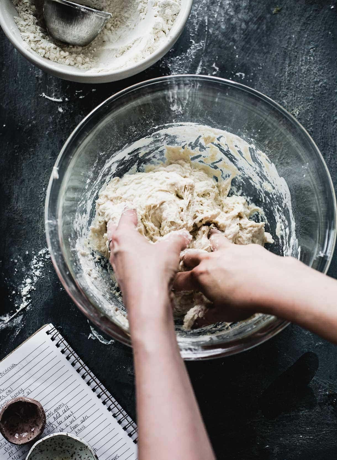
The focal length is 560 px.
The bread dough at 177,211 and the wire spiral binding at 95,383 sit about 22 cm from each other.
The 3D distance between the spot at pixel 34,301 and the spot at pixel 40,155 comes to 17 cm.
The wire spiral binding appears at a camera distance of 63 cm.
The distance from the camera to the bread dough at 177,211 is 57 cm.
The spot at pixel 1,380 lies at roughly 64 cm from the camera.
